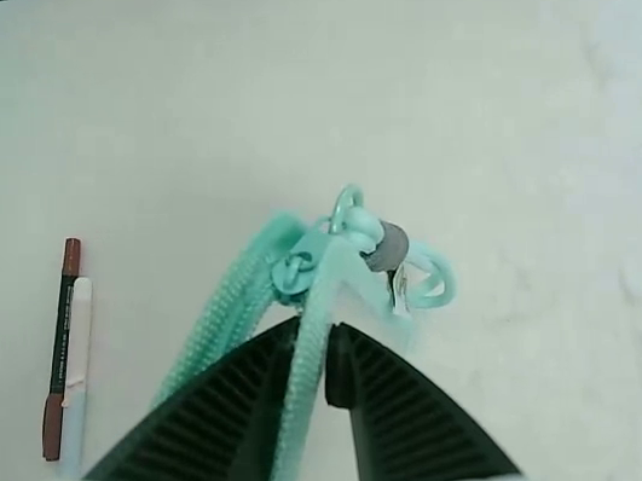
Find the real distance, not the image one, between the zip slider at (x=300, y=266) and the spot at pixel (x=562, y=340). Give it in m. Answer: 0.176 m
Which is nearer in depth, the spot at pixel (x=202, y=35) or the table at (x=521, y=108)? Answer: the table at (x=521, y=108)
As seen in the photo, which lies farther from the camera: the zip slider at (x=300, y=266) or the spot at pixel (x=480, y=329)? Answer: the spot at pixel (x=480, y=329)
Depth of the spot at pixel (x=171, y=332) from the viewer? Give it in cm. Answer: 31.0 cm
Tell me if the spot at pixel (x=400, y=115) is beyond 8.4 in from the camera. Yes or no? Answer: yes
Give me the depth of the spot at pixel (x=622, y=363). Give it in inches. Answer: 10.0 in
